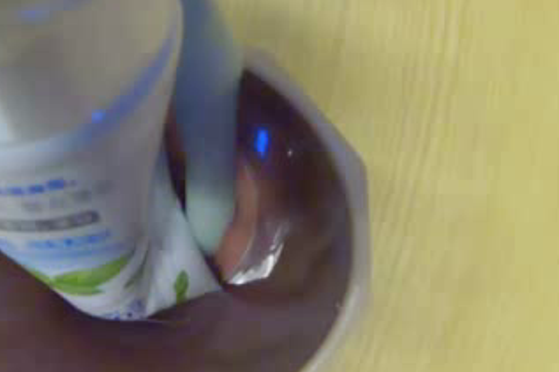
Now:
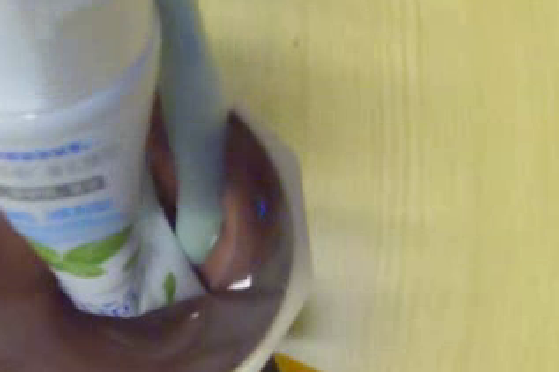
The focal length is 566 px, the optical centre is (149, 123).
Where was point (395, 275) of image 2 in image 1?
[394, 241]
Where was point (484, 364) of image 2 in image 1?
[462, 354]
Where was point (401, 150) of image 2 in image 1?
[425, 114]
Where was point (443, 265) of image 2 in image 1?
[444, 240]
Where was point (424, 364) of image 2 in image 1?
[403, 341]
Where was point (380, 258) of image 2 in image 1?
[382, 219]
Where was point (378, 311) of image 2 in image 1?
[369, 275]
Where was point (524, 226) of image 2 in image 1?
[530, 218]
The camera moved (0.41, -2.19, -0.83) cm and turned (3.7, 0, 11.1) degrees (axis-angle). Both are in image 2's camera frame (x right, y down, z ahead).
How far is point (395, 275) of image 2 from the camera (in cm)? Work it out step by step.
Same point in image 1: (394, 241)
Lens distortion: too large to triangulate
Depth by eye ~ 18.4 cm
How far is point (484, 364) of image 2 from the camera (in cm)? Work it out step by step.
Same point in image 1: (462, 354)
Lens distortion: too large to triangulate
Depth by eye ~ 17.4 cm
